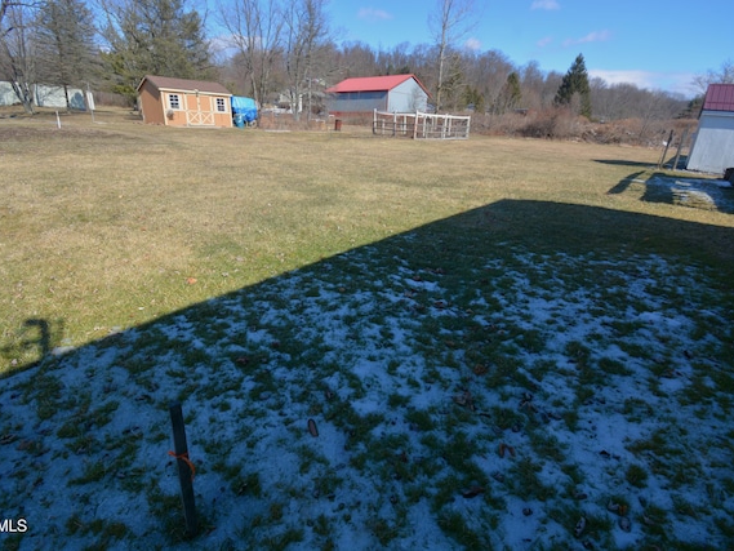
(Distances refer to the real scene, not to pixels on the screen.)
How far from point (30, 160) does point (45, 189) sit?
191 inches

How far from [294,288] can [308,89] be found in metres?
44.8

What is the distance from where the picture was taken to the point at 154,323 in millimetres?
4139

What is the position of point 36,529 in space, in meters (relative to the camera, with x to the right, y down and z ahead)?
(-1.88, 1.45, 2.16)

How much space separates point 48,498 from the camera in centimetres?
232

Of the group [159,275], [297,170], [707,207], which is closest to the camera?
[159,275]

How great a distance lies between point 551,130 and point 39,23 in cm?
4716

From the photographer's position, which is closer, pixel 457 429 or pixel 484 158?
pixel 457 429

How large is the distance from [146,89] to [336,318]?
3488 cm

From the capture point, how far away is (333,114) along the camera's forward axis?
55855 millimetres

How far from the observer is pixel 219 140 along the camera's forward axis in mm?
22602

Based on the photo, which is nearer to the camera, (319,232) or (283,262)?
(283,262)

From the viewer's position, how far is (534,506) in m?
2.39

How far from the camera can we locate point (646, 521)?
7.58 feet

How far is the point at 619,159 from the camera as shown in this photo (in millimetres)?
24642

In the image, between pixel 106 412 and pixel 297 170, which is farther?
pixel 297 170

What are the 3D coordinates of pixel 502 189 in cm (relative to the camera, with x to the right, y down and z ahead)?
(425, -272, 1225)

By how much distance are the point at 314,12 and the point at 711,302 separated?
46.9 m

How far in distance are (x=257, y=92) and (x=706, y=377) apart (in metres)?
48.5

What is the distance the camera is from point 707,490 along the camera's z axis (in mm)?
2499

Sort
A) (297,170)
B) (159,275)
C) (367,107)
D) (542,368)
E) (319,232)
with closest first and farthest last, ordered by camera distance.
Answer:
(542,368) < (159,275) < (319,232) < (297,170) < (367,107)

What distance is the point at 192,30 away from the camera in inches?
1581

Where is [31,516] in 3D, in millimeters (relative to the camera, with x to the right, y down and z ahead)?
(-1975, 1419, 2233)
